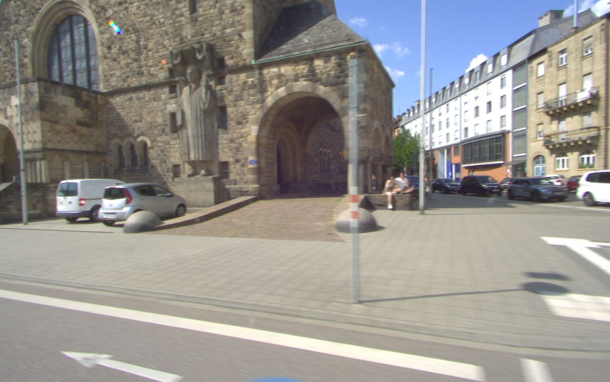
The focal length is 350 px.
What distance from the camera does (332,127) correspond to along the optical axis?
33.2m

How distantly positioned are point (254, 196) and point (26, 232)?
8.90 meters

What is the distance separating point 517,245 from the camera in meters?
7.65

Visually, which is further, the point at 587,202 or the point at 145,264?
the point at 587,202

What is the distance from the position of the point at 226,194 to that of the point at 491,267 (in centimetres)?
1361

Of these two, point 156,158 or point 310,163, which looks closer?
point 156,158

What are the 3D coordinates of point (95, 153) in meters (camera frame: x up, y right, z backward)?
(2.09, -12.12, -20.02)

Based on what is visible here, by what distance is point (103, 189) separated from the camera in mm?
15413

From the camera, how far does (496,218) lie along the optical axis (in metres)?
11.9

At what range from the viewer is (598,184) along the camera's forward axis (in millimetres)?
16581

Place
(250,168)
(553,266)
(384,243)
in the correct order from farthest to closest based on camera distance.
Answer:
(250,168) > (384,243) > (553,266)

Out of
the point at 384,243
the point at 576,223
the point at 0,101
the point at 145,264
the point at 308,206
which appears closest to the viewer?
the point at 145,264

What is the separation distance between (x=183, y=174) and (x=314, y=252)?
42.7 ft

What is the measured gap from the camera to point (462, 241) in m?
8.21

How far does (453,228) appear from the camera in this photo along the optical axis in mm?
9870

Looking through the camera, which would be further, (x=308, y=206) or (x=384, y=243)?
(x=308, y=206)

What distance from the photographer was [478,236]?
8736 mm

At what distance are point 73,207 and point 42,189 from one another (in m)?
4.57

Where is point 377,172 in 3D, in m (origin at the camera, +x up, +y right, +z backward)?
(0.93, 3.73, -17.85)

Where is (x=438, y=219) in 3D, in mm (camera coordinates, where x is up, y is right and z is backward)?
(-930, 4490, -11596)

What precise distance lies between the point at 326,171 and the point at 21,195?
21127 millimetres

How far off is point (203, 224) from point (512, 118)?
49052mm

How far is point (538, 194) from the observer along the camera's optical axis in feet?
67.4
